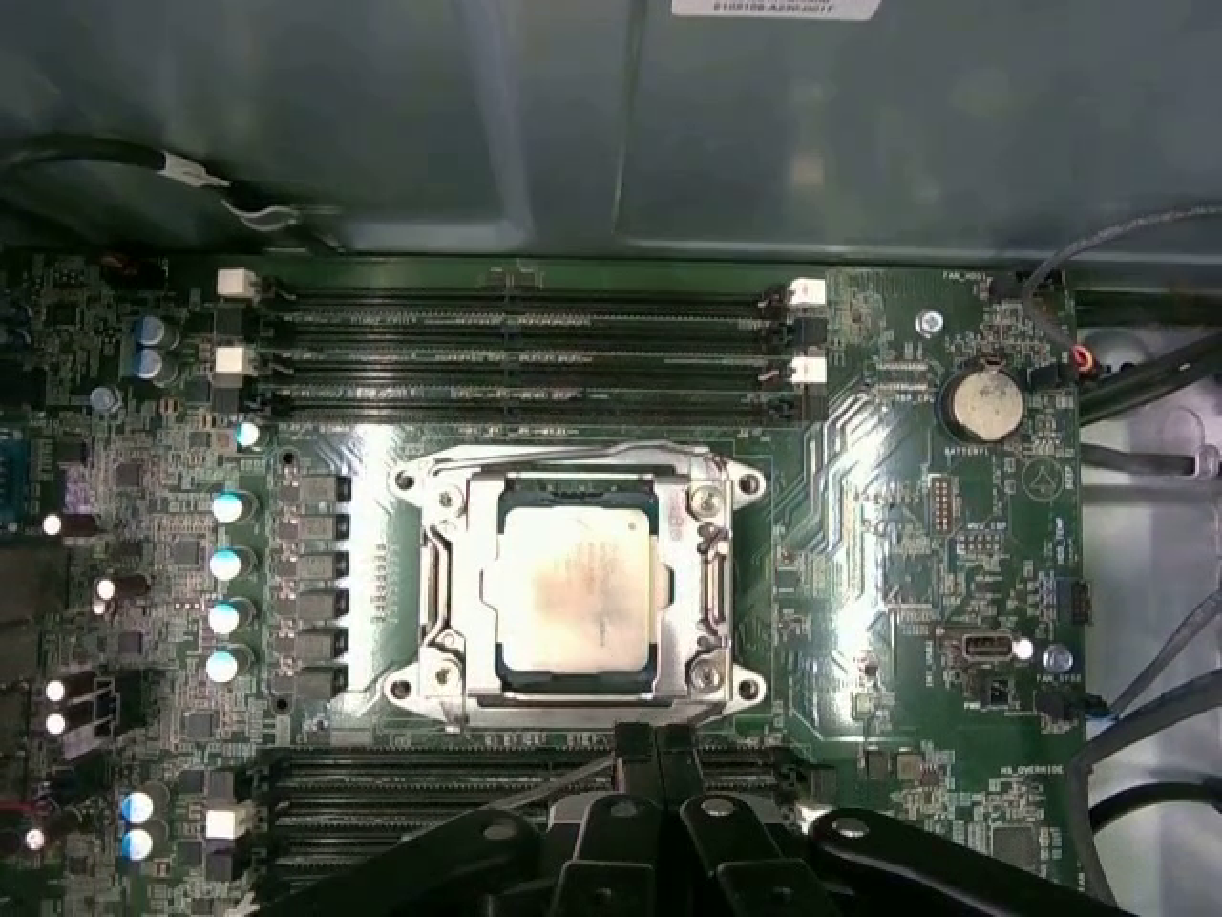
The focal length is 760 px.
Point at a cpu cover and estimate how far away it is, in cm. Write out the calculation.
Position in the image: (711, 575)
Opposite edges: (422, 585), (730, 585)
Size in the image = 730 - 422 = 308 px
Physical size: about 8.1 cm
Distance = focal length * physical size / size in the image = 760 * 8.1 / 308 = 20.0 cm
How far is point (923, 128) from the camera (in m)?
0.144
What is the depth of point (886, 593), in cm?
21.0
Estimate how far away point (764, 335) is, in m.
0.206
